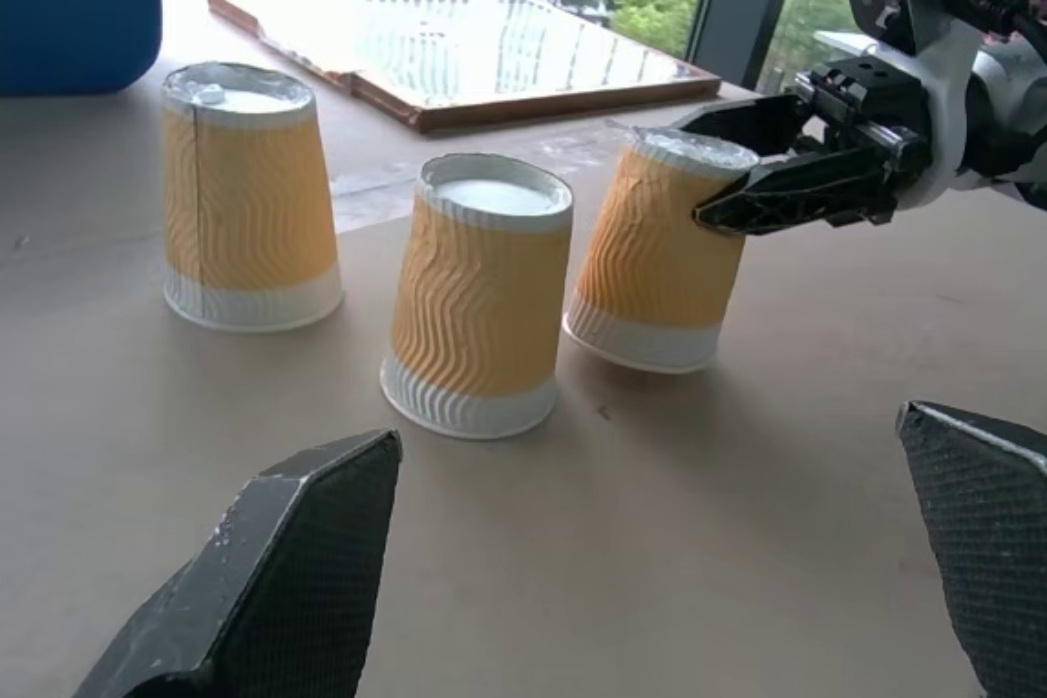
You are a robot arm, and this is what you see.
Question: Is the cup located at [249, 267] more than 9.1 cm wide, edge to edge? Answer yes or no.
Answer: no

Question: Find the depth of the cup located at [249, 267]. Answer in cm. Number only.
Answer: 27.5

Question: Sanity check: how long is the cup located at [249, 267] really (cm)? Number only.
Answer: 10.2

